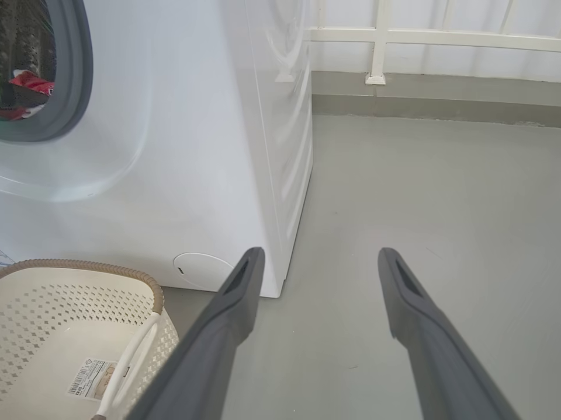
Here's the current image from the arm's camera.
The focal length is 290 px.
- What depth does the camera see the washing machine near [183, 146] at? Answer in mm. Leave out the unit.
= 308
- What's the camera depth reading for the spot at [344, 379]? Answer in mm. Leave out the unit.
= 398
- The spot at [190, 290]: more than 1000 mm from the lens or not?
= No
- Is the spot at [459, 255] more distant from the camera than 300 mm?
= Yes
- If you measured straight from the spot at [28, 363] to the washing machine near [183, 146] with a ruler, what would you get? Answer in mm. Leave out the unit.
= 461
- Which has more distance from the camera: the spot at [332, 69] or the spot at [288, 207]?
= spot at [332, 69]
